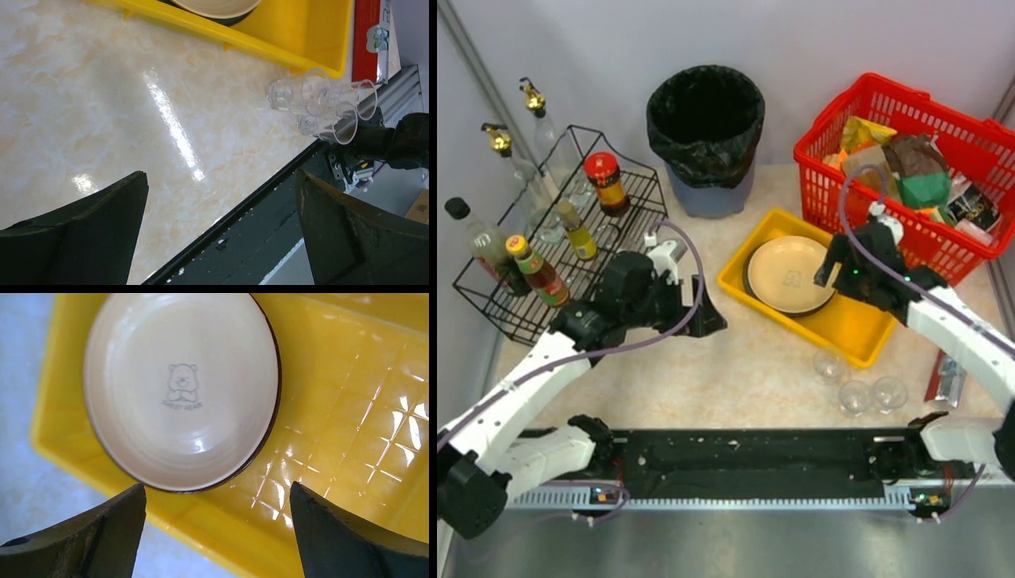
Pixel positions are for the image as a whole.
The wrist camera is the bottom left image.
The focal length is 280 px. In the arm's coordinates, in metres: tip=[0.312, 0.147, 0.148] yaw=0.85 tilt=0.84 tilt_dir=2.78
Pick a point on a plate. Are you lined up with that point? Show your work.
Plate: pixel (180, 386)
Spot straight below the gripper: (269, 459)
Offset right in the picture: about -0.085 m
Offset up in the picture: about 0.070 m
Picture right, in the arm's axes = (cos(yaw), sin(yaw)) = (cos(0.85), sin(0.85)) = (0.660, 0.751)
Picture up, in the arm's axes = (-sin(yaw), cos(yaw)) = (-0.751, 0.660)
Move = offset right * picture right + offset up * picture up = -0.085 * (0.660, 0.751) + 0.070 * (-0.751, 0.660) = (-0.109, -0.018) m
Target = tip + move = (0.312, 0.147) + (-0.109, -0.018) = (0.203, 0.129) m
Distance to move = sqrt((-0.109)^2 + (-0.018)^2) = 0.110 m
Lined up (within 0.02 m)? 0.110 >= 0.02, so no
